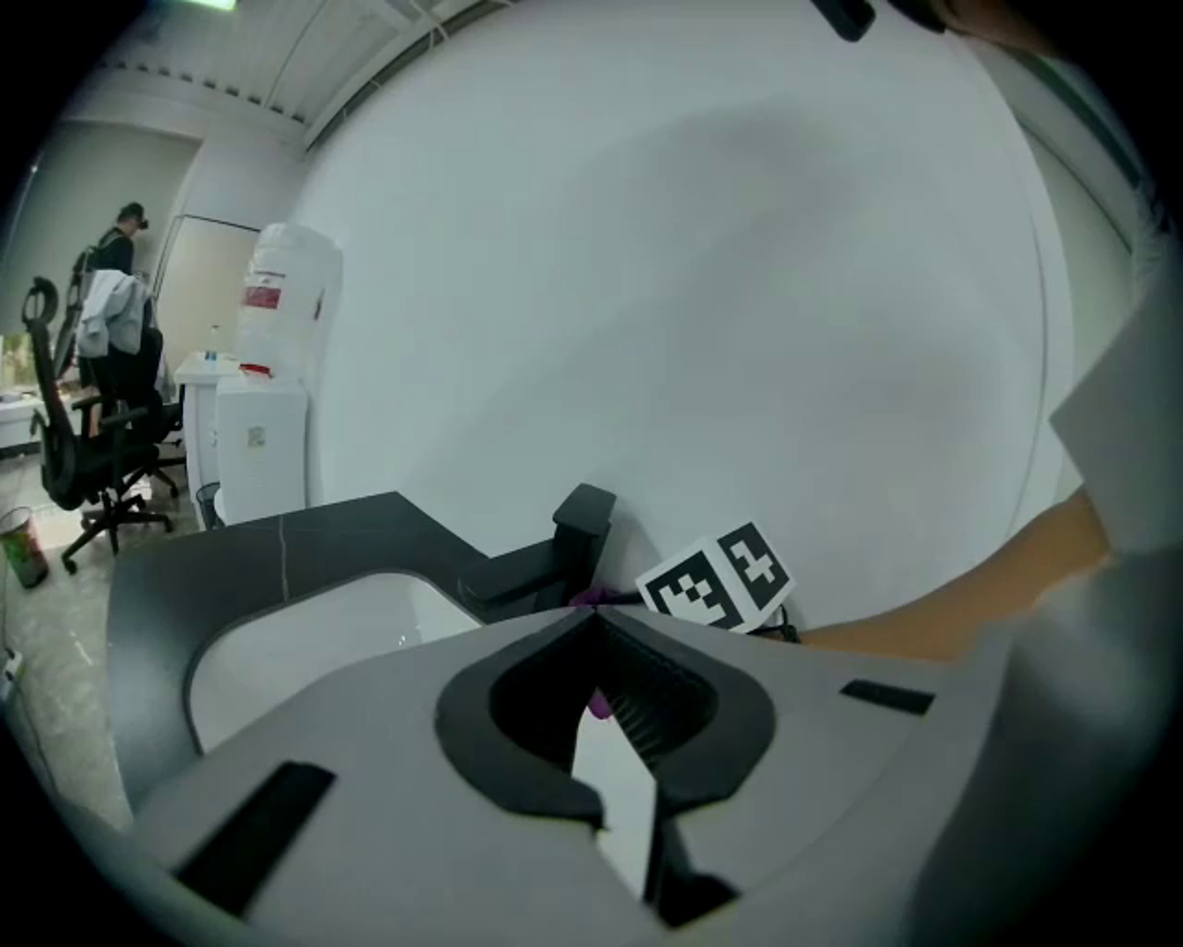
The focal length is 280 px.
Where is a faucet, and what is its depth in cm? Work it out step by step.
Pixel: (551, 570)
Edge pixels: (483, 611), (609, 517)
Size in the image = sqrt((609 - 483)**2 + (611 - 517)**2) = 157 px
True size ~ 12.7 cm
Distance from the camera = focal length * true size / size in the image = 280 * 12.7 / 157 = 22.6 cm
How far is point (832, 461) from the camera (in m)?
0.23
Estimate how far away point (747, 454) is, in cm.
26.6
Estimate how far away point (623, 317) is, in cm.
29.4
